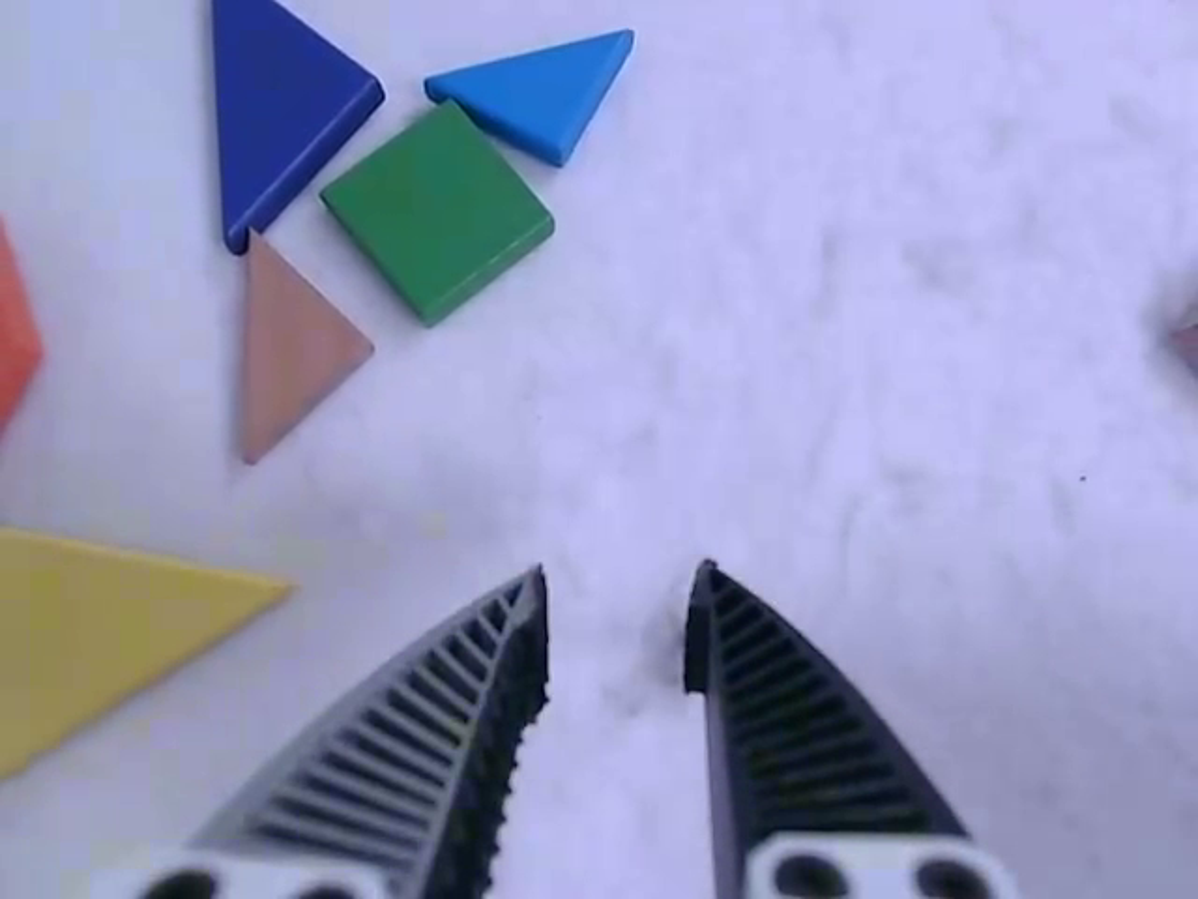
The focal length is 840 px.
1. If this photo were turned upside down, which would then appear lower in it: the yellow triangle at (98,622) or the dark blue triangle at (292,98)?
The dark blue triangle
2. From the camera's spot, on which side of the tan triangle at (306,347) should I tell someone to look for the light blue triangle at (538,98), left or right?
Right
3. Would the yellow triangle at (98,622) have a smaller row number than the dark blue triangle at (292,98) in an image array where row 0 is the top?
No
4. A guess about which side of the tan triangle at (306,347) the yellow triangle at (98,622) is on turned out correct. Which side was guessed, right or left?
Left
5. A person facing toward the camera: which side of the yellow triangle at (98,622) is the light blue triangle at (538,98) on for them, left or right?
Left
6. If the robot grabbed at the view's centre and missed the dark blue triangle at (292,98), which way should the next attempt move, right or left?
Left
